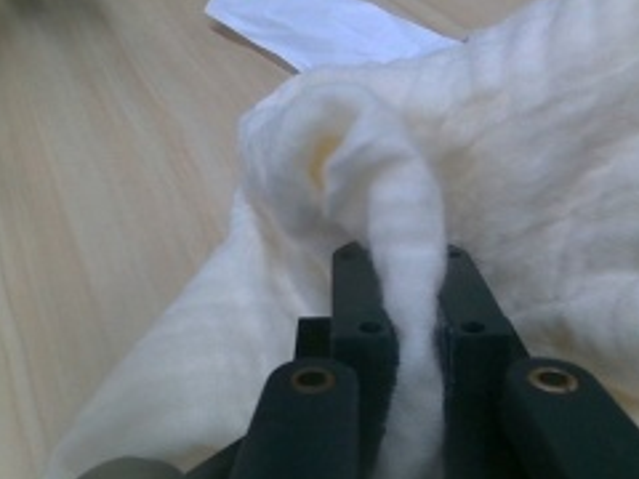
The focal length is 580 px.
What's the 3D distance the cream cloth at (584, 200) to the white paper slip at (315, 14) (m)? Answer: They're about 0.115 meters apart.
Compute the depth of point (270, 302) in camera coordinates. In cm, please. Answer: About 11.8 centimeters.
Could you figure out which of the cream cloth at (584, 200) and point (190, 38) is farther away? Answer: Probably point (190, 38).
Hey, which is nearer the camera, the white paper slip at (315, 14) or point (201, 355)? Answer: It looks like point (201, 355) is nearer.
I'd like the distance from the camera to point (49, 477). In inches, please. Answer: Around 4.5 inches.
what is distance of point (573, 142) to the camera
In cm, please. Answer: Approximately 9.9 centimeters.
